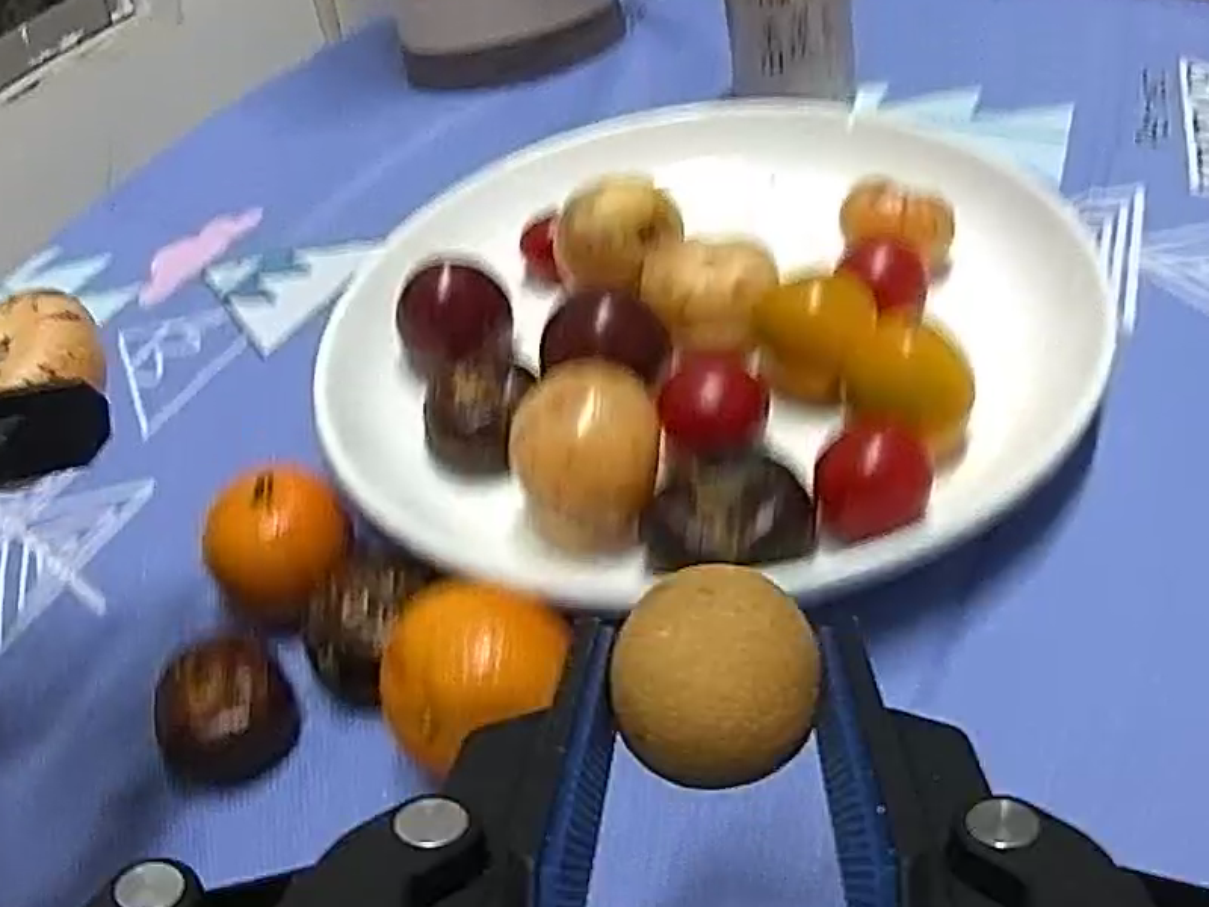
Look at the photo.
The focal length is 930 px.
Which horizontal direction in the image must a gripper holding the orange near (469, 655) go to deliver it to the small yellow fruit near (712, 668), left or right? right
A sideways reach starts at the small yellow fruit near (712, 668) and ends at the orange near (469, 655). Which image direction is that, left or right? left
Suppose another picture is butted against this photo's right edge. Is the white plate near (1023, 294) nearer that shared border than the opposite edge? yes
